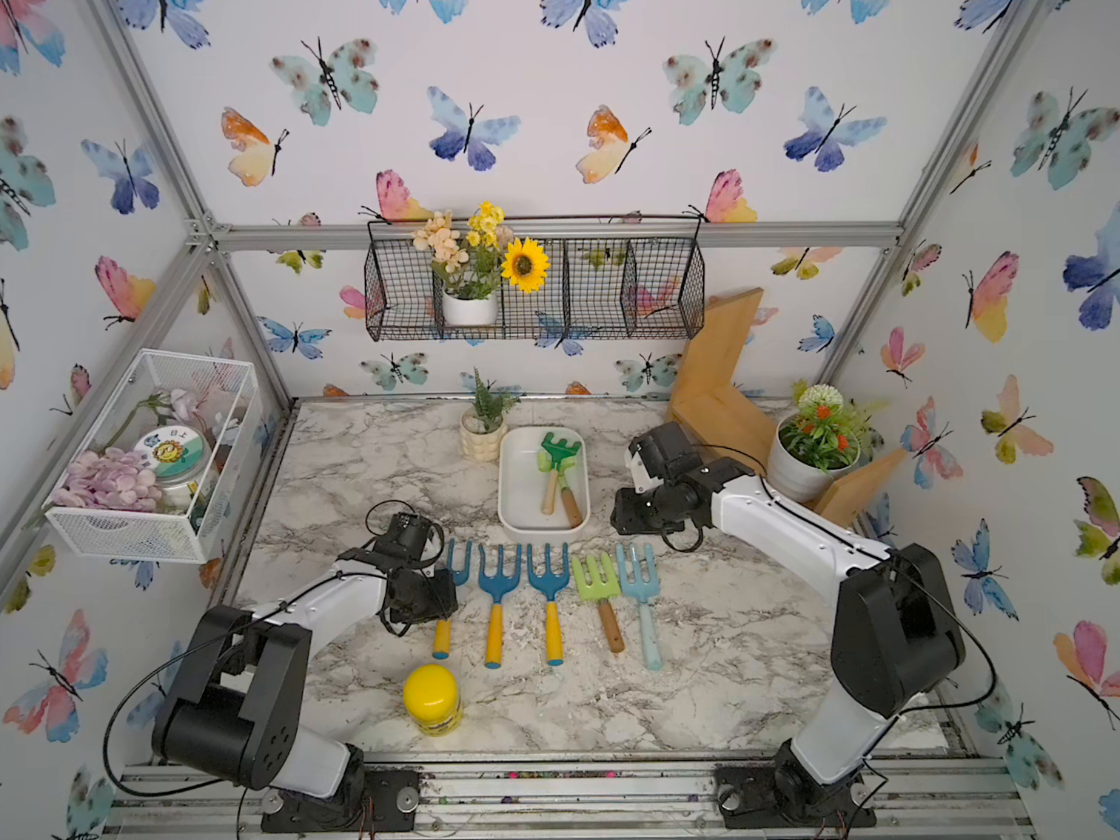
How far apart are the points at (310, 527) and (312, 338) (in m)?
0.393
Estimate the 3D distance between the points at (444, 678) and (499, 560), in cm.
26.7
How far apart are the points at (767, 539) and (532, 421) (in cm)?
67.7
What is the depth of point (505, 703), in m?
0.838
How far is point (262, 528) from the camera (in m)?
1.033
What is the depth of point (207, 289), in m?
0.990
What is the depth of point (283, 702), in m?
0.448
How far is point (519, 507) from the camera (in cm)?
104.5
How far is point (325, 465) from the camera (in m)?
1.119
